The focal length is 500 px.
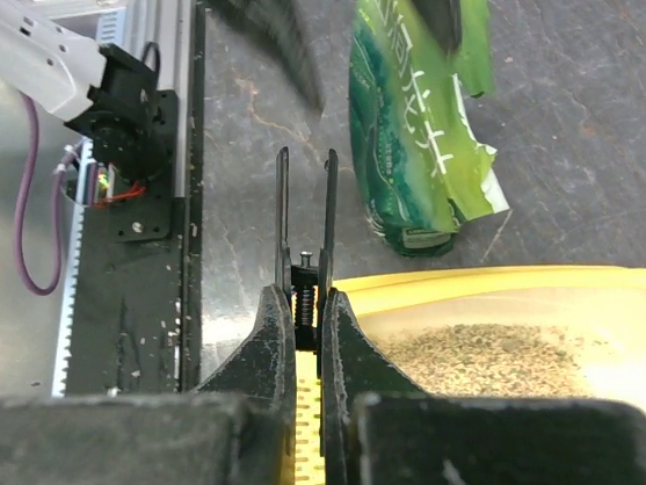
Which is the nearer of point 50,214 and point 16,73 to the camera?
point 16,73

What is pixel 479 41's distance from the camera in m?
0.419

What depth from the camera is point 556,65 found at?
0.595 m

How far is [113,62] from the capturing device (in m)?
0.461

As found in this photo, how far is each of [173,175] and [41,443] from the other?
570mm

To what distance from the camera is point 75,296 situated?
52.8cm

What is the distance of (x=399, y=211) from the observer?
16.38 inches

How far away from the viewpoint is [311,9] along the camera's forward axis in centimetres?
66.1

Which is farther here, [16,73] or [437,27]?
[16,73]

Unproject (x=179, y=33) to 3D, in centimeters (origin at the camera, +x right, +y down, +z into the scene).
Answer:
(-19.2, -27.9, 66.2)

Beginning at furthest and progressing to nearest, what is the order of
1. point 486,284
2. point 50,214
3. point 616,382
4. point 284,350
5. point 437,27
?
point 50,214
point 616,382
point 486,284
point 437,27
point 284,350

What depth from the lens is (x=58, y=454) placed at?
32mm

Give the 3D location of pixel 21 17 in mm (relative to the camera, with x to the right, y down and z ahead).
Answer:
(-239, -178, 391)

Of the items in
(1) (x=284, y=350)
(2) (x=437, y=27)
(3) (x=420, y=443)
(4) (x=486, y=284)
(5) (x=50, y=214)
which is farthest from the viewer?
(5) (x=50, y=214)

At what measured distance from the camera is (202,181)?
57.5cm

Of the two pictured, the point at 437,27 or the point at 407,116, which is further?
the point at 407,116

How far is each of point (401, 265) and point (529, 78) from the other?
282 millimetres

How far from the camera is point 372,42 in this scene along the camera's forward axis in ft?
1.436

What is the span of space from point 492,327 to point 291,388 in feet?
1.438

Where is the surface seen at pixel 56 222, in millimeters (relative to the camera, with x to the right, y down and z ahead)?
(-304, -23, 564)

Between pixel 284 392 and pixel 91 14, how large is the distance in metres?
0.768

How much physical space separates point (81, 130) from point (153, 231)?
12.8 cm

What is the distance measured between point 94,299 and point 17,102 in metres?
0.307
